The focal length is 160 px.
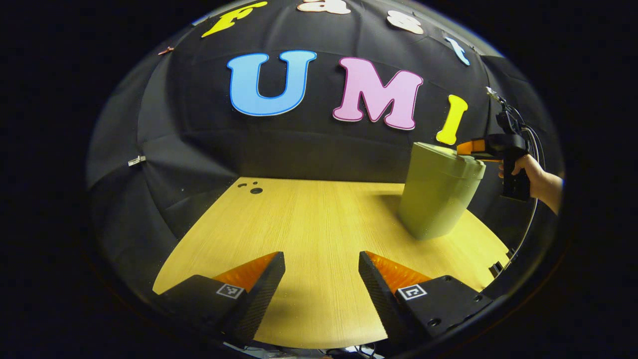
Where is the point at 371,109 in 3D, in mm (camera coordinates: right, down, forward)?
(196, -324, 518)

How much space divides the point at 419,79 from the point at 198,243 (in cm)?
101.5

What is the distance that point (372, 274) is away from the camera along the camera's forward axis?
102 mm

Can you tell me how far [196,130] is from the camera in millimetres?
514

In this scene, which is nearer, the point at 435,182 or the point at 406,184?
the point at 435,182

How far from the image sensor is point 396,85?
0.448m

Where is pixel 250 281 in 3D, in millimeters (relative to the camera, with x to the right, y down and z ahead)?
(-48, 78, 86)

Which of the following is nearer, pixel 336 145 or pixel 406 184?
pixel 406 184

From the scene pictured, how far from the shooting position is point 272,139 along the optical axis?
592 mm

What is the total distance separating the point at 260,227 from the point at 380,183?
0.598m

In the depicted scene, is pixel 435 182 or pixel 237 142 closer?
pixel 435 182

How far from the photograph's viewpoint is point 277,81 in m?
0.444

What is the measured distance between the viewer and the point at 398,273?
0.095 metres

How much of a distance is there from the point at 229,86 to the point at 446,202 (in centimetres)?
82.4

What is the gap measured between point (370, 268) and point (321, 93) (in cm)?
58.8

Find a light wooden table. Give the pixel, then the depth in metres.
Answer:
(309,224), 0.467 metres

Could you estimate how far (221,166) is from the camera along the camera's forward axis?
646 millimetres

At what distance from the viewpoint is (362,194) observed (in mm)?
659
